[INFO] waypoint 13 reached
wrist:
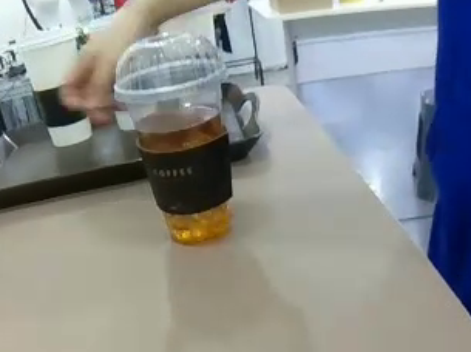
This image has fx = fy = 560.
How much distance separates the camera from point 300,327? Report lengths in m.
roughly 0.365 meters
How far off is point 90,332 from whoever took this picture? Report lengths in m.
roughly 0.391 meters
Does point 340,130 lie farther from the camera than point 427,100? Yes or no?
yes
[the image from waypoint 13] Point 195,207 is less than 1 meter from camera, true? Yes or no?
yes
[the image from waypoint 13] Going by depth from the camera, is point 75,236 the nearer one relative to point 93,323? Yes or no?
no
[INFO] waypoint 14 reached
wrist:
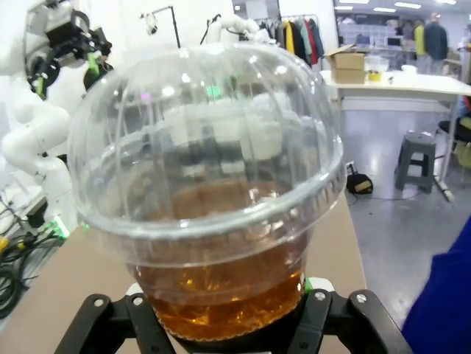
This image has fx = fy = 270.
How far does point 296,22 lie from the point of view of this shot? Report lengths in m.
roughly 3.302 meters
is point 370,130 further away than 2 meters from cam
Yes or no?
yes
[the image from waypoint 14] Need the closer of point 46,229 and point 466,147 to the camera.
point 46,229
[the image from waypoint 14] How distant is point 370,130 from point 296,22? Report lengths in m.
roughly 1.879 meters
